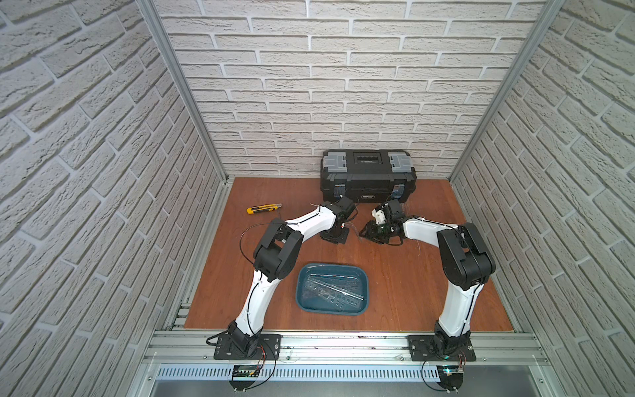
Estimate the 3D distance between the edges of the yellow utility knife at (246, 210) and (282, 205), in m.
0.162
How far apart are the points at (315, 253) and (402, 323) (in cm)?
39.1
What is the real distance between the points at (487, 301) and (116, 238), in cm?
117.5
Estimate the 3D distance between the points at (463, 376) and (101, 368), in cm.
98.1
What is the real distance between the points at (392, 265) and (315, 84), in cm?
75.3
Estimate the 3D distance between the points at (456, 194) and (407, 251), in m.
0.491
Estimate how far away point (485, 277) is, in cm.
54.3
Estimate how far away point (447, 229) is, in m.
0.575
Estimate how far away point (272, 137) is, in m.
1.088
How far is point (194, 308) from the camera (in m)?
0.839
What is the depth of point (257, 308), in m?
0.615
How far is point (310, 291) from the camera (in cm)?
86.3
